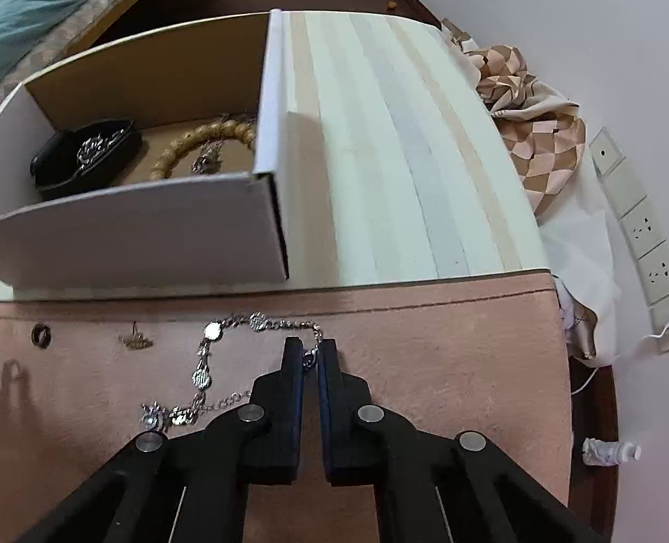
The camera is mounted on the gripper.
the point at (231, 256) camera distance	5 in
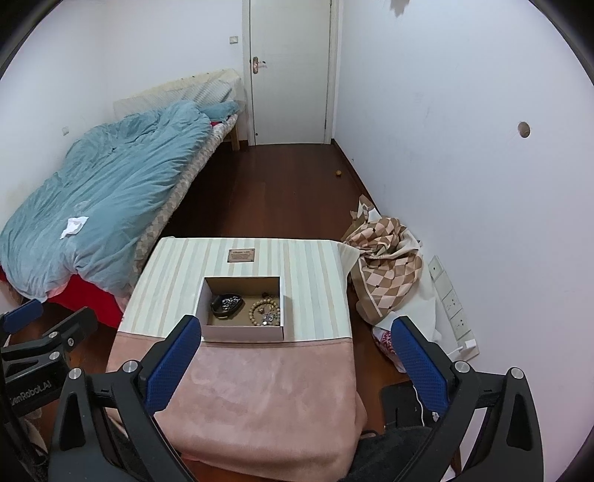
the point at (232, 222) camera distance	57 in
